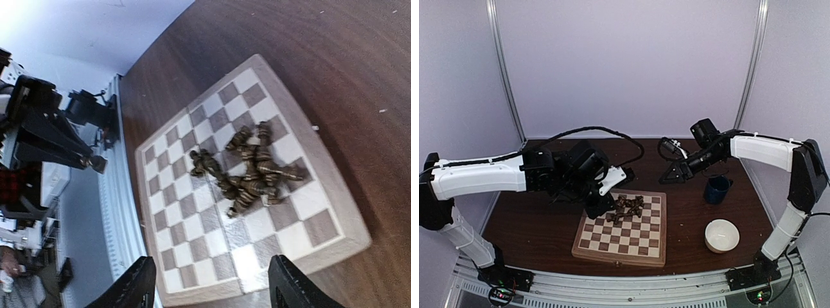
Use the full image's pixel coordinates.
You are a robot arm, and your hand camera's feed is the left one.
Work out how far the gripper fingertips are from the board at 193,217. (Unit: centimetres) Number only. 18.9
